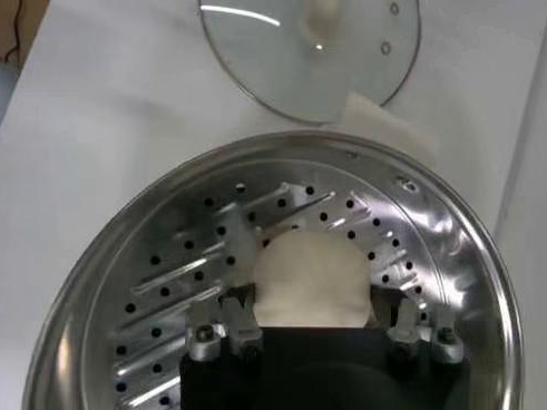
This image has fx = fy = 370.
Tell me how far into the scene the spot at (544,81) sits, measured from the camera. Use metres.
0.501 metres

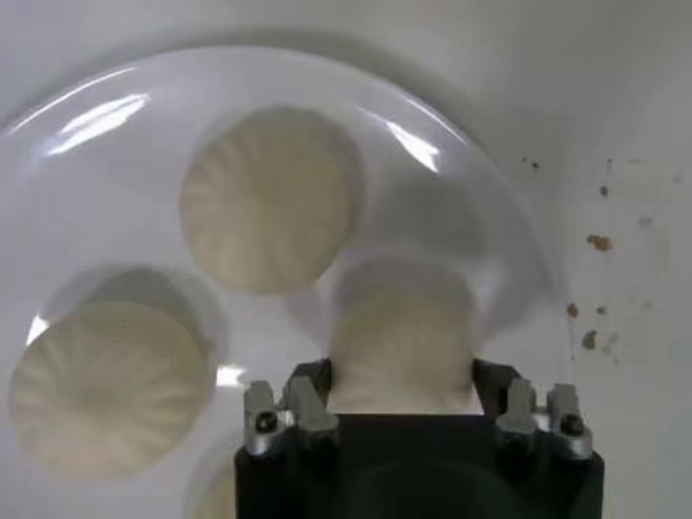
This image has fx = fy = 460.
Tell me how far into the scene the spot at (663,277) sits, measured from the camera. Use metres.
0.252 metres

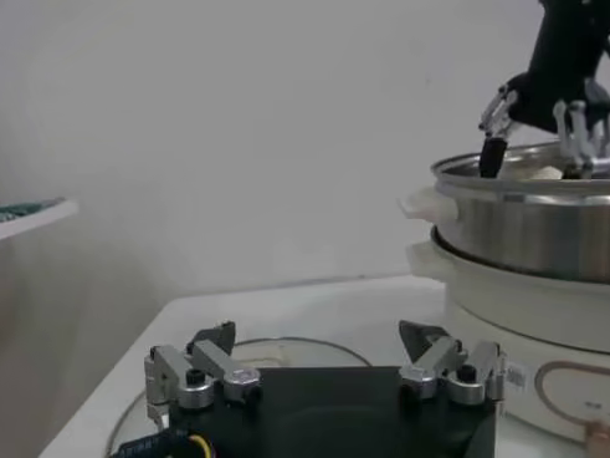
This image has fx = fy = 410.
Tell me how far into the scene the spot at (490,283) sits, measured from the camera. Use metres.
0.346 metres

